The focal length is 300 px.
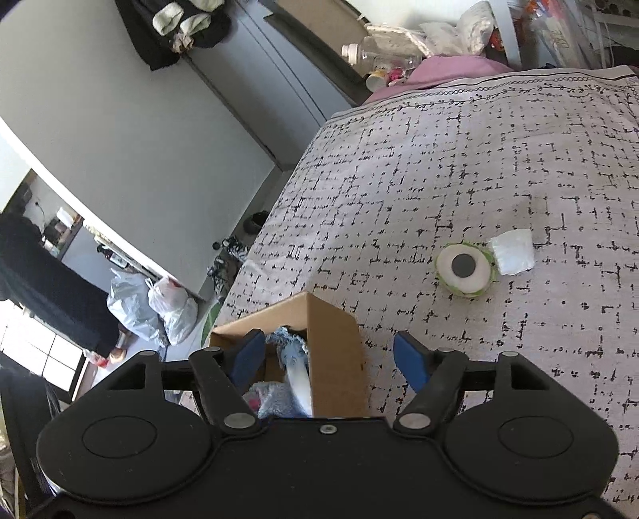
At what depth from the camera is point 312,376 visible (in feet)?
0.71

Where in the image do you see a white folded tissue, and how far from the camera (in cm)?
(513,252), 23.9 cm

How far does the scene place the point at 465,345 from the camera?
248 millimetres

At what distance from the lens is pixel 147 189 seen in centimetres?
114.3

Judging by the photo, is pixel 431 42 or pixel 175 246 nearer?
pixel 431 42

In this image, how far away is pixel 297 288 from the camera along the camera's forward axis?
431 mm

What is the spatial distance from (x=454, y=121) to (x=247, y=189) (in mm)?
1338

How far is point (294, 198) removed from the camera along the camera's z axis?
0.56 m

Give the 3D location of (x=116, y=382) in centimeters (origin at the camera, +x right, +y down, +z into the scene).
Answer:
(-6.0, 3.4, 6.4)

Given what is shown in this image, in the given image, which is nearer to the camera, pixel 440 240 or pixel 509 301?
pixel 509 301

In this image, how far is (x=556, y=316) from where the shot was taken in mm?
207

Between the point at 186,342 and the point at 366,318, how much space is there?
4.131 feet

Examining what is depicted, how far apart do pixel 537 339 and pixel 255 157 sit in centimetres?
167.1

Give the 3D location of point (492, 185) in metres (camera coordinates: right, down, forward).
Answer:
(0.205, -0.098, 0.324)

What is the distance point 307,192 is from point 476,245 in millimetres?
345

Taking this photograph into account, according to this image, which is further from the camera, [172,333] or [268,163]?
[268,163]

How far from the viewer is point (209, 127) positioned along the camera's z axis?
135.9 centimetres

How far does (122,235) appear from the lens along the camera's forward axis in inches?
42.13
